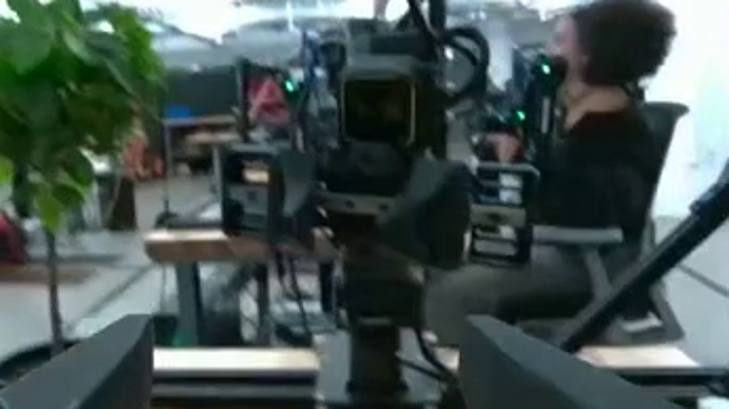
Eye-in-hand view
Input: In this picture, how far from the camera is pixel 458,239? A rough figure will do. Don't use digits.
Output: forty-one centimetres
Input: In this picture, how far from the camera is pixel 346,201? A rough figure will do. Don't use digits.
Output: forty-three centimetres
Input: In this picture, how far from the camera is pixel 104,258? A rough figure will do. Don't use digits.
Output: four hundred seventy-four centimetres
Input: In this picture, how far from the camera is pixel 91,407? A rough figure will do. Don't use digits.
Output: seven centimetres
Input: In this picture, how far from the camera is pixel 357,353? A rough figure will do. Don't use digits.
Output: seventy-two centimetres
